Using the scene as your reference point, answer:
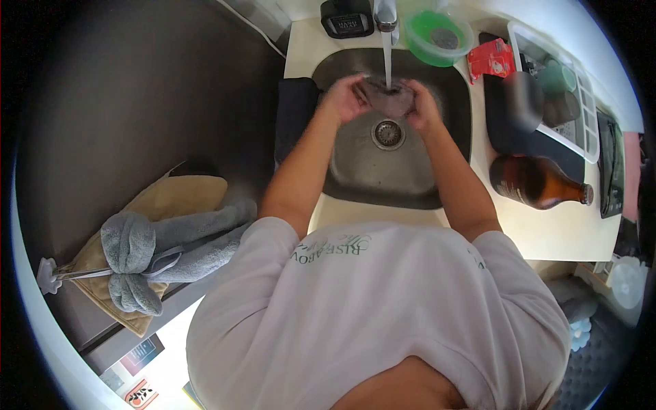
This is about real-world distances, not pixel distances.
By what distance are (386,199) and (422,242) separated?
34.7 cm

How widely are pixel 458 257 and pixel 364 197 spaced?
15.56 inches

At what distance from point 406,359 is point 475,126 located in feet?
1.499

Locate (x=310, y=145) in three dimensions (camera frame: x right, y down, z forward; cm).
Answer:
(-3.7, -11.2, 33.6)

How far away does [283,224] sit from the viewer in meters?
0.274

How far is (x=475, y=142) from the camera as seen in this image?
1.194 ft

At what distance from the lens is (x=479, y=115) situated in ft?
1.122

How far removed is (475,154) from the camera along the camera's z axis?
0.370m

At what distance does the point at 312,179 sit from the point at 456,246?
23.3 cm

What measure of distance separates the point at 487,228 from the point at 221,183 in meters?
0.439

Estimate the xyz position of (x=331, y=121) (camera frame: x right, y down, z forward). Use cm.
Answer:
(-0.2, -17.1, 36.6)

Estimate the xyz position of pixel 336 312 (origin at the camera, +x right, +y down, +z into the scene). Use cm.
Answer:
(0.3, 8.3, 16.2)

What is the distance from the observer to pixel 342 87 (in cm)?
36.2

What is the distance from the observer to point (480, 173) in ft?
1.230

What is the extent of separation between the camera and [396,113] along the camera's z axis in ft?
1.315

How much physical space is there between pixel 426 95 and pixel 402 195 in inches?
10.88

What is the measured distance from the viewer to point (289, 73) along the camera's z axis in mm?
427

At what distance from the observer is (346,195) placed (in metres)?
0.581
